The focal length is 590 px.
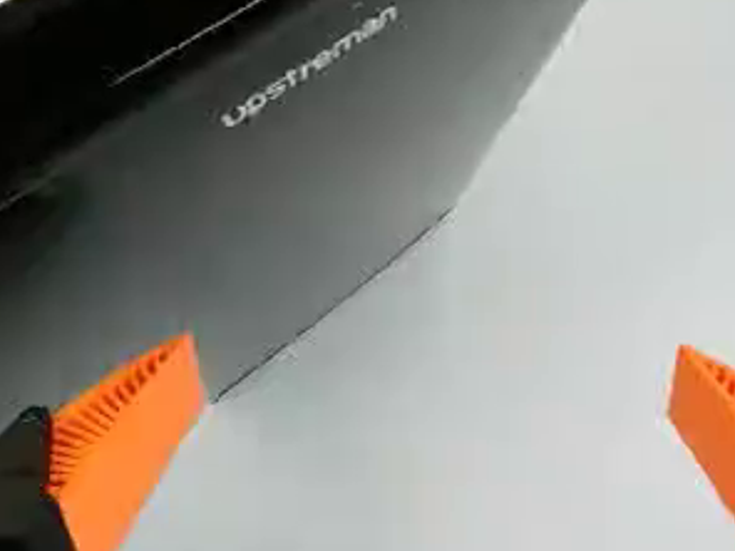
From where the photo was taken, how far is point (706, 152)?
967 millimetres

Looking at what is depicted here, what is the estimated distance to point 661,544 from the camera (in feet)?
2.848

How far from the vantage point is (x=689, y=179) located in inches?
37.72

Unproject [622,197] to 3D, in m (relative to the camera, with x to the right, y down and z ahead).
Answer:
(0.430, -0.133, 0.951)

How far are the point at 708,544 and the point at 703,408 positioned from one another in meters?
0.909

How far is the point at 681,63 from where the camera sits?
993mm

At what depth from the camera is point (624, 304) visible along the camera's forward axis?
0.923m

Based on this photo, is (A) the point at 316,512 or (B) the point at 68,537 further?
(A) the point at 316,512

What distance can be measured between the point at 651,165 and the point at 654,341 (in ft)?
0.989

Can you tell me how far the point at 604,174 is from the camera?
0.956 m

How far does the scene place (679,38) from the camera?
1.002m

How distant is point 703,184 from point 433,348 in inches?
21.77

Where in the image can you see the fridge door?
[346,179]

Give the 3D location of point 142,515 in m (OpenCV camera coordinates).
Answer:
(-0.290, 0.311, 0.848)

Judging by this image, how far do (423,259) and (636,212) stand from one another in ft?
1.227

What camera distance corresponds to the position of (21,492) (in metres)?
0.131

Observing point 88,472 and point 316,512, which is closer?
point 88,472
